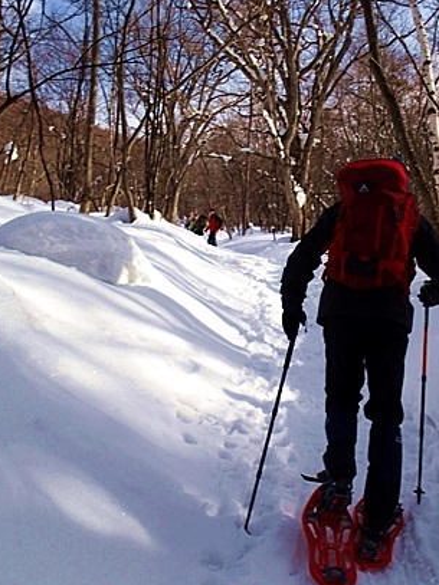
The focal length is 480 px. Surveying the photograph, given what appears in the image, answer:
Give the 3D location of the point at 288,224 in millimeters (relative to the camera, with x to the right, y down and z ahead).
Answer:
(7079, -6970, 48747)

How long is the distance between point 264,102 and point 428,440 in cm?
1455

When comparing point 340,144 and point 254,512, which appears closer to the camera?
point 254,512

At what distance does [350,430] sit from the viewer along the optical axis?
2.63 metres

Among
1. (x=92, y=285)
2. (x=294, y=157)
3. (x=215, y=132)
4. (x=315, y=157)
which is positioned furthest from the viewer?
(x=315, y=157)

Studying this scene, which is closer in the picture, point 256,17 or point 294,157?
point 256,17

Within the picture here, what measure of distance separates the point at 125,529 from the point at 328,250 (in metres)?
1.62

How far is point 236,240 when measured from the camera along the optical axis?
989 inches

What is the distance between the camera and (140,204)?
22.1 m

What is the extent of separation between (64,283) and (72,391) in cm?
126

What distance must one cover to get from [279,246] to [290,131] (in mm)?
4427

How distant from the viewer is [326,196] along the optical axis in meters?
37.0

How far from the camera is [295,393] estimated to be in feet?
14.3

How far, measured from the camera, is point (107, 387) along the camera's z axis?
9.87 ft

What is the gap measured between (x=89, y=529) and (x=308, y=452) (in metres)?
1.65

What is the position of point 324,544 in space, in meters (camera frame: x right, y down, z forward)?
(0.48, 1.13, 2.34)

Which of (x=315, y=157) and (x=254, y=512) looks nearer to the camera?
(x=254, y=512)

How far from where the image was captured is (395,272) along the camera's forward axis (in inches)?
92.2

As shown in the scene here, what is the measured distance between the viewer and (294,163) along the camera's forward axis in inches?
665

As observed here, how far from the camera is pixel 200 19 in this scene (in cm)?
1434

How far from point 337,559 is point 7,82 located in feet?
15.4

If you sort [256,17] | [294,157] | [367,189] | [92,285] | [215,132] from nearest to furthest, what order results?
[367,189] → [92,285] → [256,17] → [294,157] → [215,132]

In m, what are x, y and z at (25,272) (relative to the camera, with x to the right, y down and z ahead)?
(-1.41, -0.16, 3.61)
